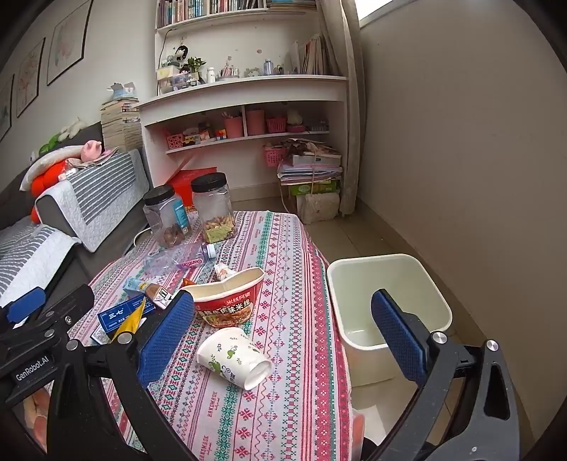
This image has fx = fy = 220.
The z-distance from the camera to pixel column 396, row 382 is 39.8 cm.
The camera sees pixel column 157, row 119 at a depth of 80.8 cm.
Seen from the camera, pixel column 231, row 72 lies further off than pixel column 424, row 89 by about 45.9 cm.
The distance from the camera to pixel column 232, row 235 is 59.0 cm.
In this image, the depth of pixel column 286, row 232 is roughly 59.4 cm.
